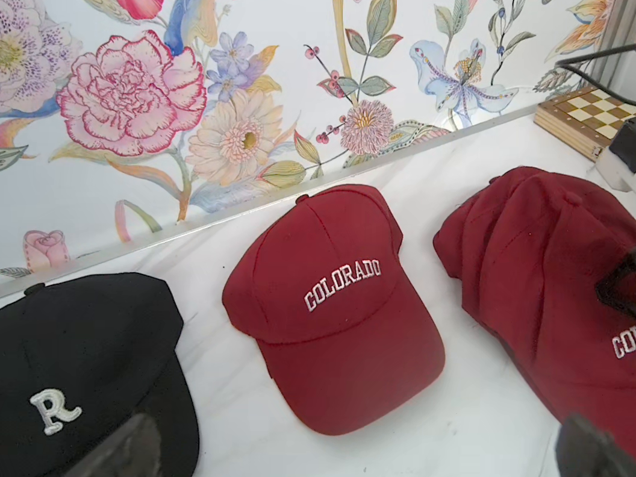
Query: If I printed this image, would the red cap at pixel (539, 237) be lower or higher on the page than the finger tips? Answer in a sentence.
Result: The red cap at pixel (539, 237) is higher in the image.
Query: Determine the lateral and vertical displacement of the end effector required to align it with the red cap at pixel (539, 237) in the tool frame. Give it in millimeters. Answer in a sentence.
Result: The in-plane displacement from the gripper axis to the red cap at pixel (539, 237) amounts to 163 millimeters to the right and 98 millimeters down.
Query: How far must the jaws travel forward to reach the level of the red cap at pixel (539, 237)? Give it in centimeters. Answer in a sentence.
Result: In the gripper's forward direction, the gap from the tips to the red cap at pixel (539, 237) measures 25.3 centimeters.
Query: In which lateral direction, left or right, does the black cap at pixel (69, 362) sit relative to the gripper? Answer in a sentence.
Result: The lateral correction needed for the black cap at pixel (69, 362) is to the left.
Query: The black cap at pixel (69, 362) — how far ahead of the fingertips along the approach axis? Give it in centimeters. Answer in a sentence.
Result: The along-axis distance from the fingertips to the black cap at pixel (69, 362) works out to 16.8 centimeters.
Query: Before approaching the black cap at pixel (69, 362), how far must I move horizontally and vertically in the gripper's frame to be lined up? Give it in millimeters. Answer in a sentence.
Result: To center the black cap at pixel (69, 362) on the tool axis, the gripper moves 225 millimeters to the left and 154 millimeters down.
